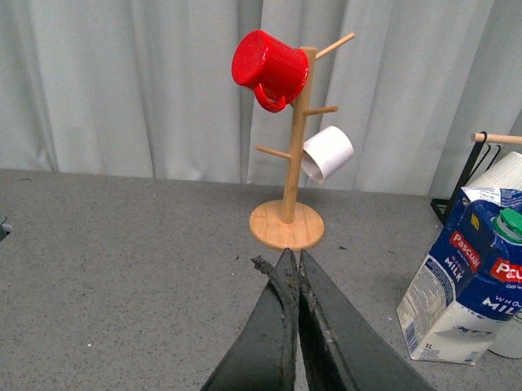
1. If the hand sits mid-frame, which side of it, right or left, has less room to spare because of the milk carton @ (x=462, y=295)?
right
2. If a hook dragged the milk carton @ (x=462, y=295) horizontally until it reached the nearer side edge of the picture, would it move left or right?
right
